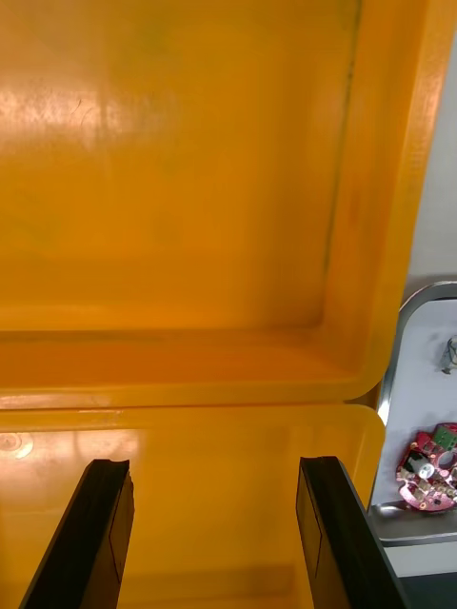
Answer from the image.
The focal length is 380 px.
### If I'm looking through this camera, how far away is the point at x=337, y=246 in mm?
About 258 millimetres

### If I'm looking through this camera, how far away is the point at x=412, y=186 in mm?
About 192 millimetres

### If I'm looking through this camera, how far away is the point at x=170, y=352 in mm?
About 255 millimetres

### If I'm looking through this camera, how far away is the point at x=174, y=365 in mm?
About 239 millimetres

